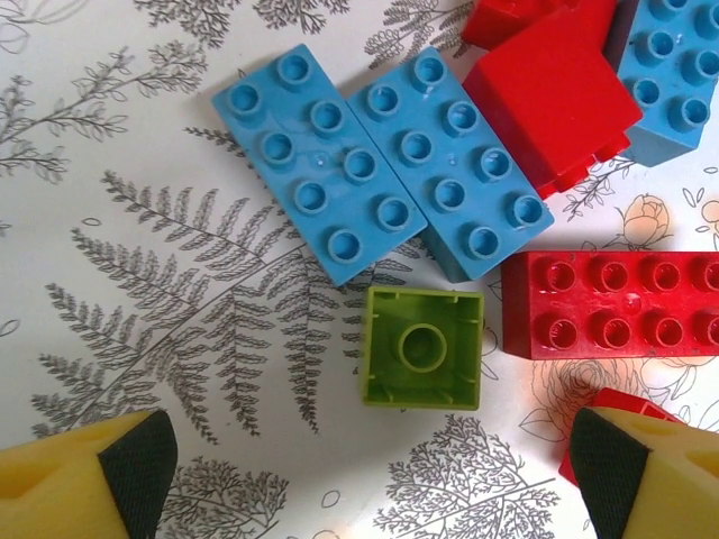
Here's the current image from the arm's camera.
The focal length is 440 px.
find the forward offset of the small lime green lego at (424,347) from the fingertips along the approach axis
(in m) 0.038
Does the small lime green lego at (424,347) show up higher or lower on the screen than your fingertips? higher
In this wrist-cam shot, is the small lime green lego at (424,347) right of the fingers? yes
